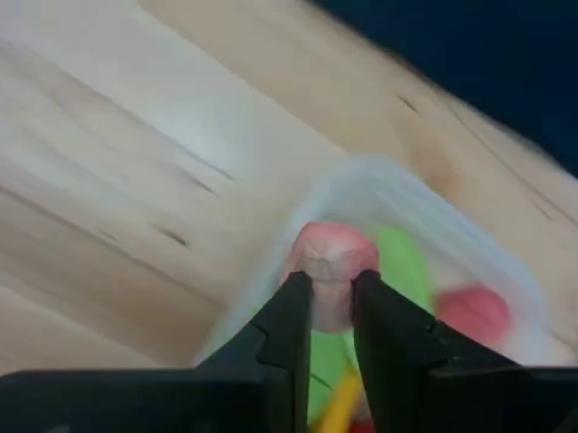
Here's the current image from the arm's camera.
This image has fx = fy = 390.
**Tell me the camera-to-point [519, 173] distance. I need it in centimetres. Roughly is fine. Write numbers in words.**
twenty-three centimetres

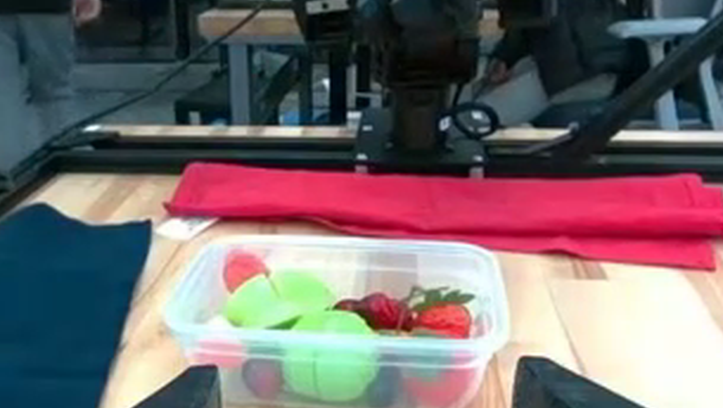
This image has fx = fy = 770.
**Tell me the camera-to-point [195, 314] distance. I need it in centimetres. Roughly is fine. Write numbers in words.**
forty-one centimetres

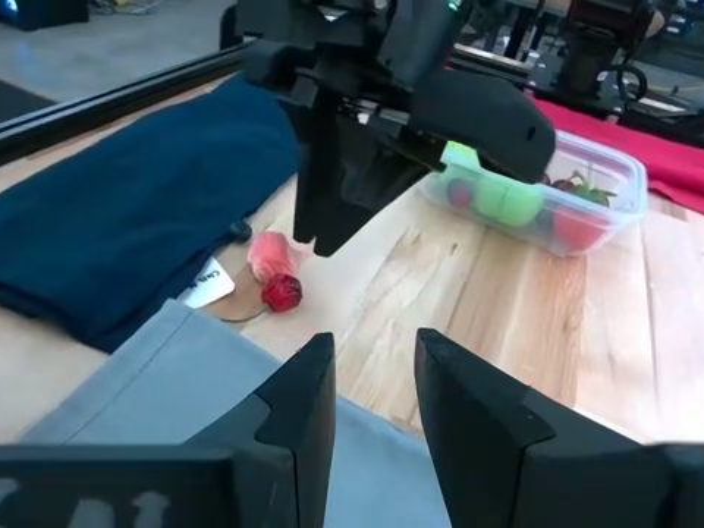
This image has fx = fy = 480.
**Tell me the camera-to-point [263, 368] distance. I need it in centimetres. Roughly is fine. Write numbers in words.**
twenty-two centimetres

